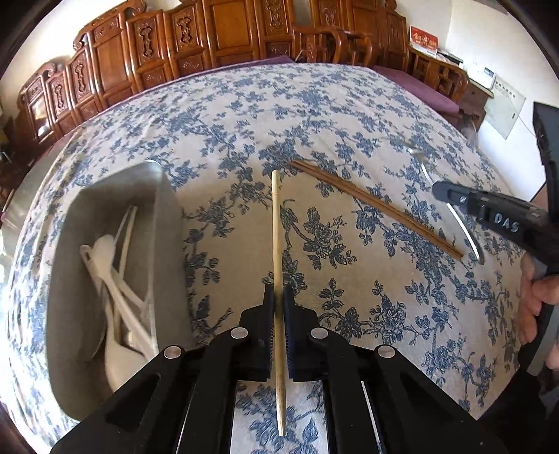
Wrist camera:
i need the depth for the pale chopstick at 278,245

14.4 cm.

Could you estimate how far the surface at 426,183 is from the camera?

21.8 cm.

Where along the depth axis is the surface at 207,105, counting from the camera?

33.7 cm.

Length of the straight line joining the surface at 126,289 and the pale chopstick at 278,245?

13.1 cm.

Find the distance between the surface at 127,364 and the camera.

9.7 cm.

At what distance from the camera does the surface at 357,221 appear?

18.7 cm.

What depth does the camera see the surface at 166,89 at?

44.2 cm.

the surface at 214,274 further than 8 cm from cam

Yes.

